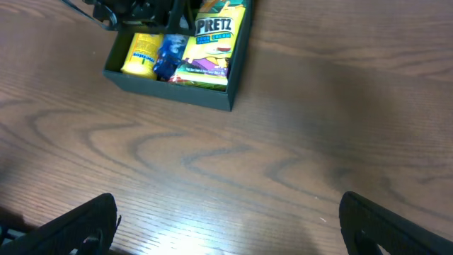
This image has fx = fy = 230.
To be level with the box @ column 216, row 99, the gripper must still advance 263 mm.
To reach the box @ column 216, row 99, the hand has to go left.
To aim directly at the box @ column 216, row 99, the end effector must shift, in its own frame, down.
